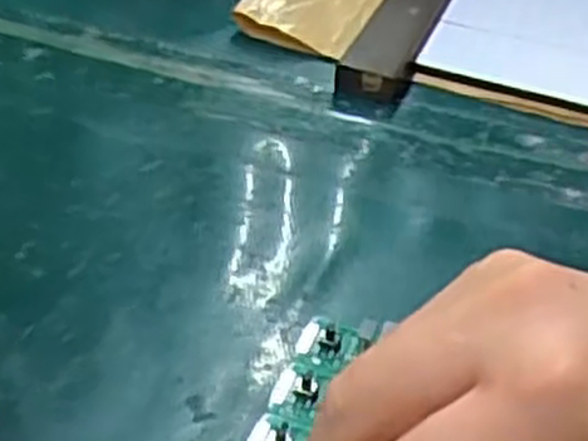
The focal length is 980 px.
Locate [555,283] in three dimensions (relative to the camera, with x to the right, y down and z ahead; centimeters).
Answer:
(5.7, 1.4, 21.2)

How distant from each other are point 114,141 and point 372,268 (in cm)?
13.1

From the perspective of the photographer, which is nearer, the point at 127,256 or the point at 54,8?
the point at 127,256

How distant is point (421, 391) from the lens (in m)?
0.21

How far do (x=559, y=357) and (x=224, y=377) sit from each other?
0.16 m

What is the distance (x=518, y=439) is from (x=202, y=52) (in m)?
0.33

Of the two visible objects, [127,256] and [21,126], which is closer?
[127,256]

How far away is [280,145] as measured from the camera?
1.434 ft

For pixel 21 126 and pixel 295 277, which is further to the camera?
pixel 21 126

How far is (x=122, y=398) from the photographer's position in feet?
1.06

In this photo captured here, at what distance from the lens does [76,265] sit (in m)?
0.37

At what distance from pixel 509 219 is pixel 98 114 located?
188 millimetres

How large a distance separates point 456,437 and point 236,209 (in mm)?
215

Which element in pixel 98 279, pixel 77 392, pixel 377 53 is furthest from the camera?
pixel 377 53

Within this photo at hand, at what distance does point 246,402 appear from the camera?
330 mm

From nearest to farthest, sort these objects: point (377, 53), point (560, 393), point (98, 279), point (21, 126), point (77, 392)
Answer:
point (560, 393) → point (77, 392) → point (98, 279) → point (21, 126) → point (377, 53)

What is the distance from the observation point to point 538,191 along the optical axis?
0.42 meters

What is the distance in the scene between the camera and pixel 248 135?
1.446ft

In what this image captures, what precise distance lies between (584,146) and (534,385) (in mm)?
284

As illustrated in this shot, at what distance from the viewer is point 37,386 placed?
1.071ft

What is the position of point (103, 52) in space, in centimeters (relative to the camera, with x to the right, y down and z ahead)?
(-9.4, -8.3, 48.6)

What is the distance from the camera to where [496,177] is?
430mm

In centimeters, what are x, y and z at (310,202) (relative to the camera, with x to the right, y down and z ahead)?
(0.7, -0.7, 40.9)
